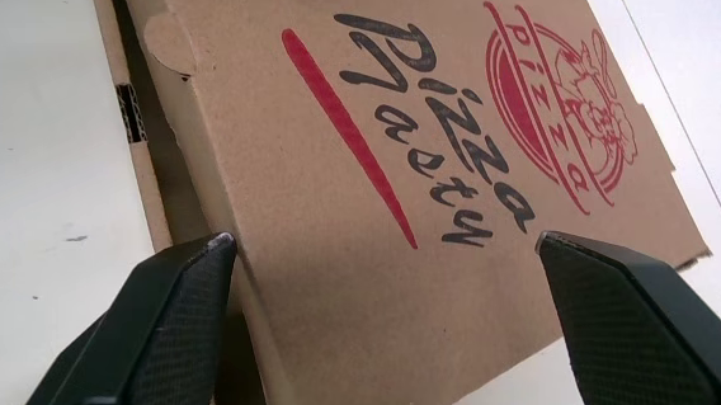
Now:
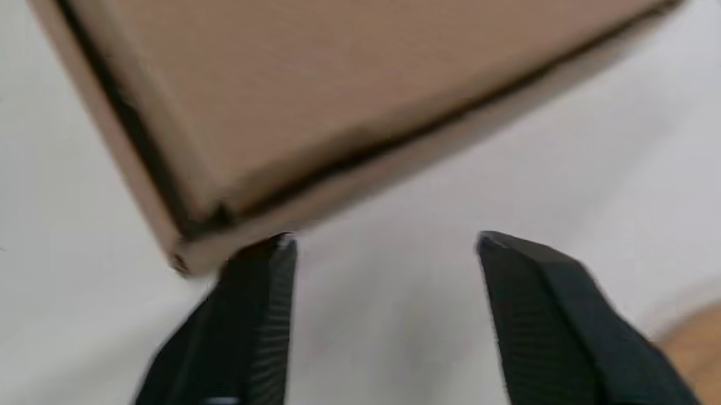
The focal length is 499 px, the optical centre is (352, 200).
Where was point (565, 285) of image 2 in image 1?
on the gripper
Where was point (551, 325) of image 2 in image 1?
on the gripper
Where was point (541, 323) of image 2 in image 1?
on the gripper
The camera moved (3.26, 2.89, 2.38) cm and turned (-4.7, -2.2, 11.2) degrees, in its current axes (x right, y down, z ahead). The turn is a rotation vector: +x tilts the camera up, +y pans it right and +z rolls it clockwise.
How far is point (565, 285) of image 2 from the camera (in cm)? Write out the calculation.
Match in image 1: it moves with the camera, so can't triangulate
Estimated depth ~ 7.2 cm
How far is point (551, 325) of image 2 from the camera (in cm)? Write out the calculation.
Match in image 1: it moves with the camera, so can't triangulate
Estimated depth ~ 6.9 cm
